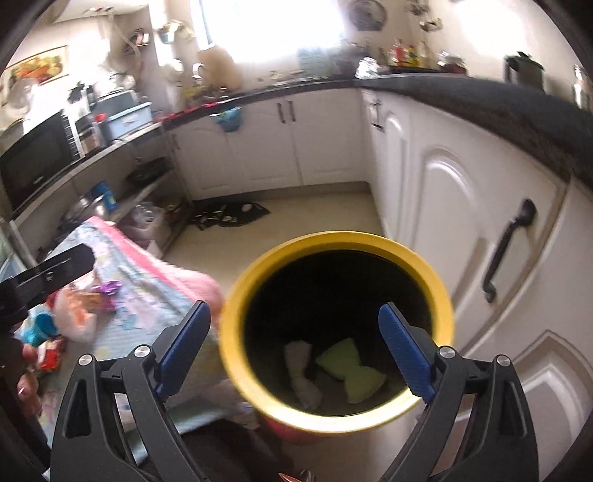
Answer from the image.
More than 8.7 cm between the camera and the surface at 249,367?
yes
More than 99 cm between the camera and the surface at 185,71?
yes
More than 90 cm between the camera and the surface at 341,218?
yes
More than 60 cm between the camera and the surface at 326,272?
no
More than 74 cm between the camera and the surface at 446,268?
no
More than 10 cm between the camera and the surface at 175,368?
no
